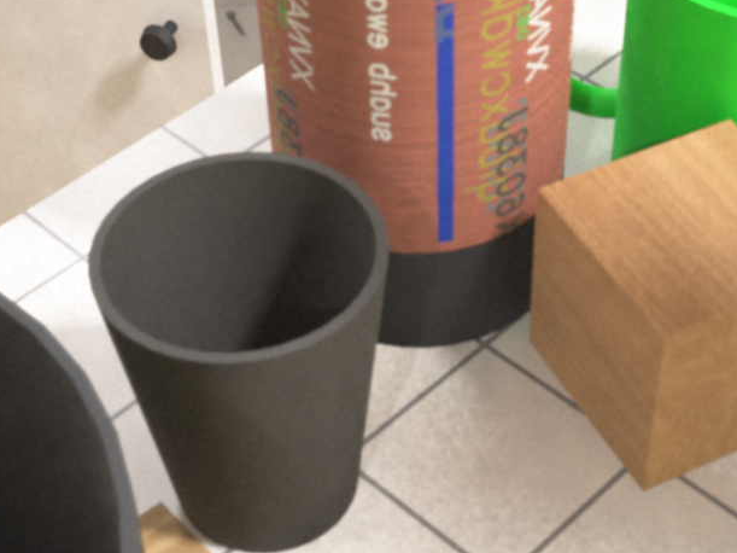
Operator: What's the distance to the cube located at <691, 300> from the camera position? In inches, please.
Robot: 15.8 inches
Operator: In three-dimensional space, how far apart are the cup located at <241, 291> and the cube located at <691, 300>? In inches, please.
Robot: 4.7 inches
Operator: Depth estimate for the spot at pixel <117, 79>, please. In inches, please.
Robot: 48.1 inches
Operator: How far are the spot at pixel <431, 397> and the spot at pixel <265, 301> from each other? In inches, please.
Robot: 2.4 inches
